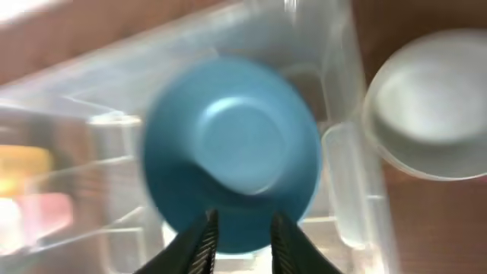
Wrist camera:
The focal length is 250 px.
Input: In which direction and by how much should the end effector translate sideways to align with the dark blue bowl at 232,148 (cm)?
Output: Left 1.1 cm.
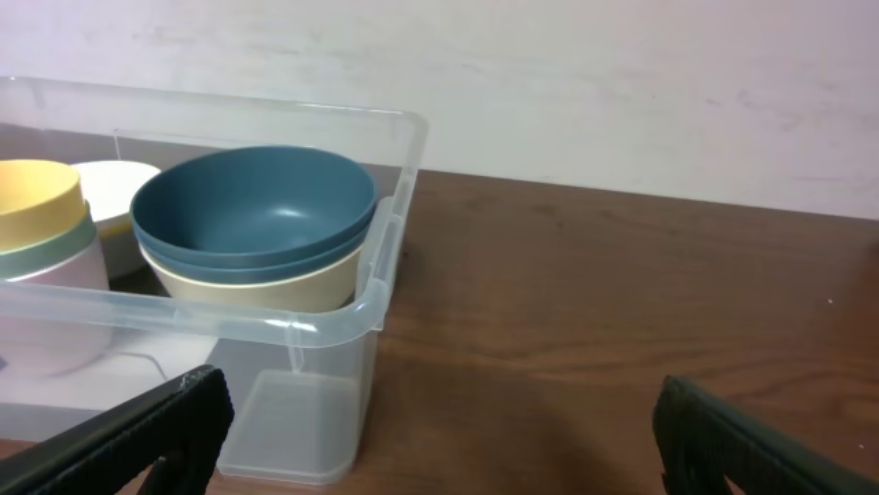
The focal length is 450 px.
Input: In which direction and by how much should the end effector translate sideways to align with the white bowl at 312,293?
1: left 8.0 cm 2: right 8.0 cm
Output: 1
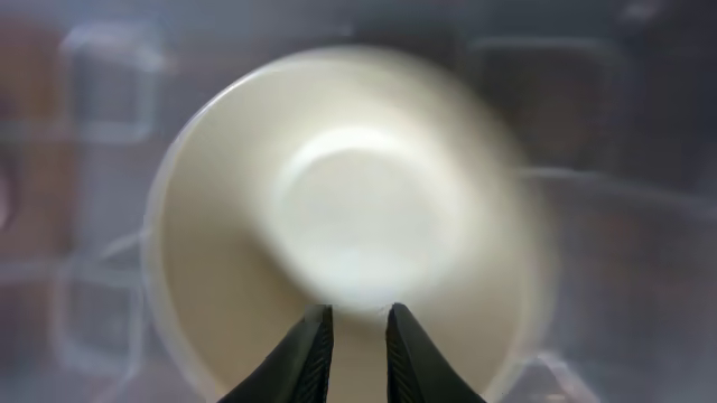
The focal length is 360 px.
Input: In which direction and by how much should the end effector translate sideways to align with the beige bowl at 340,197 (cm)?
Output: Left 1.0 cm.
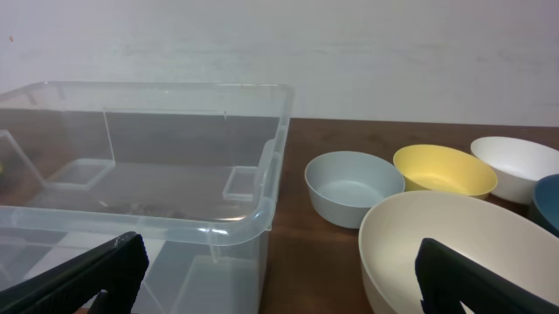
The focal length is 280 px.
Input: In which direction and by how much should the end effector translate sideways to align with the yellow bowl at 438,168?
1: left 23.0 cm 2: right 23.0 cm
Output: 2
